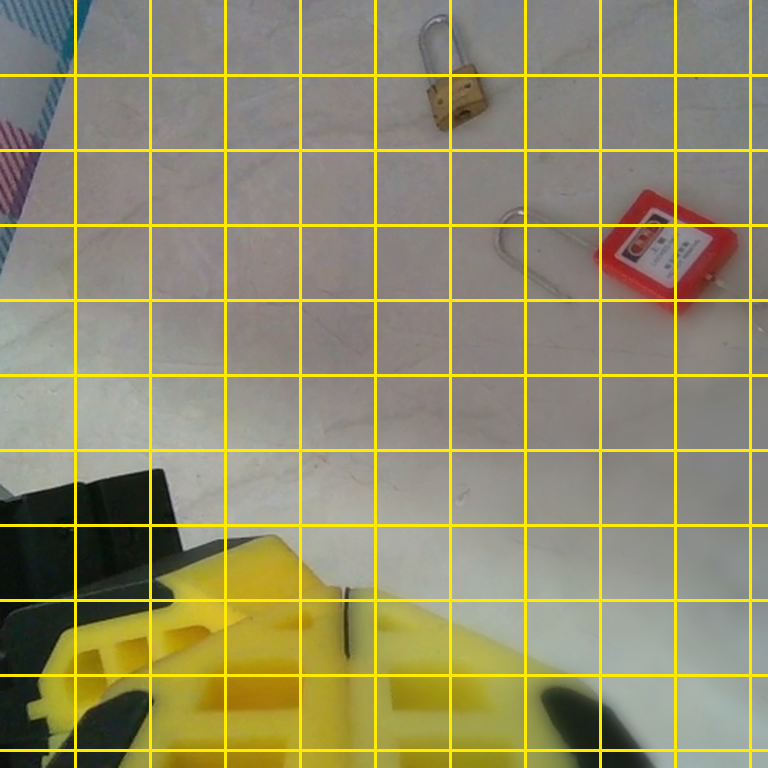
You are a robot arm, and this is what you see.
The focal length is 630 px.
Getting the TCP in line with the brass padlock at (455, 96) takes 0.065 m to the right and 0.063 m up.
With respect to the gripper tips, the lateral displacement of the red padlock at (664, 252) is 0.143 m to the right.
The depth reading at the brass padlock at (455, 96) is 0.354 m.
